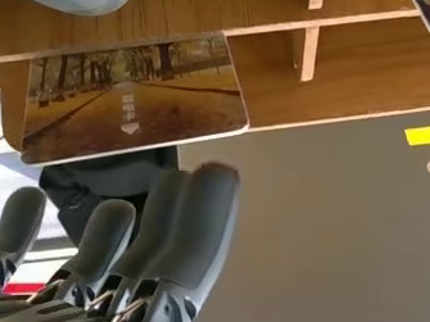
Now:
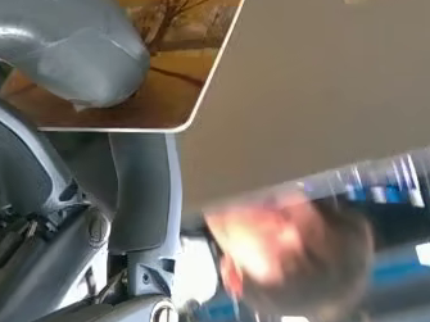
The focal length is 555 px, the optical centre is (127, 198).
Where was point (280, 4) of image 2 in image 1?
[359, 166]
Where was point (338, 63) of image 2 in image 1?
[418, 241]
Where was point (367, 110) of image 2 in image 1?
out of view
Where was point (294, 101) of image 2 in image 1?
[364, 275]
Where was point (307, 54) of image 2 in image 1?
[384, 225]
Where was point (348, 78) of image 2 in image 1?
[428, 260]
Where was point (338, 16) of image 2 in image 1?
[422, 189]
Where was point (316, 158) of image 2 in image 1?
out of view
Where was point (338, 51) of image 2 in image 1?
[419, 228]
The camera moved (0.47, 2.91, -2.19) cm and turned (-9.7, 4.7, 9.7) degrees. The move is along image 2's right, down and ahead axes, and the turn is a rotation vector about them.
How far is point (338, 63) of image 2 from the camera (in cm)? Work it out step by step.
Same point in image 1: (418, 241)
Lens distortion: small
Corrected for the turn = (418, 241) rotated by (9.7, -4.7, -9.7) degrees = (360, 103)
Disparity in y = 103 - 63 = 40 px
Pixels from centre = 103 - 198 = -95 px
Depth = (focal length × move down - pixels from centre × move ahead) / disparity = (555 × 2.91 - (-95) × (-2.19)) / 40 = (1615.05 - 208.05) / 40 = 1407 / 40 = 35.2 cm
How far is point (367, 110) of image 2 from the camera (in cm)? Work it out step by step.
Same point in image 1: out of view, so can't triangulate
Estimated depth ≈ 33.0 cm
